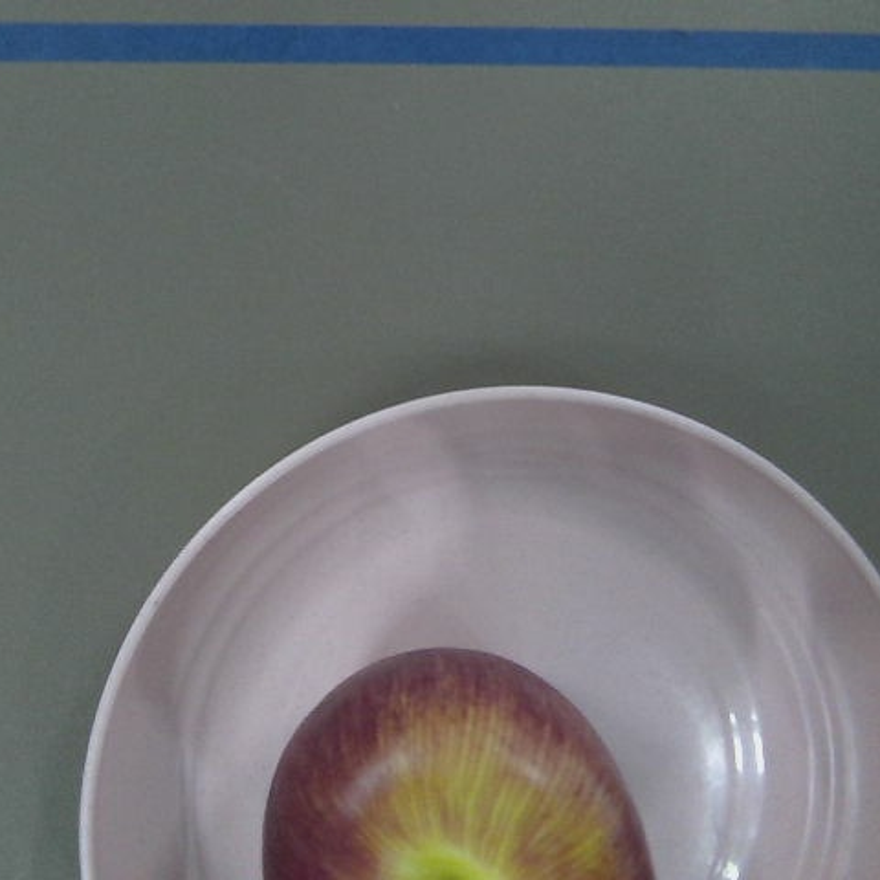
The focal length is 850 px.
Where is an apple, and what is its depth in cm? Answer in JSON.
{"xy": [444, 765], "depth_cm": 15.2}
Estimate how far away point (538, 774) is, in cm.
15.1
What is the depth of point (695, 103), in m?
0.23
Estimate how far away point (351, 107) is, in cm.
22.2
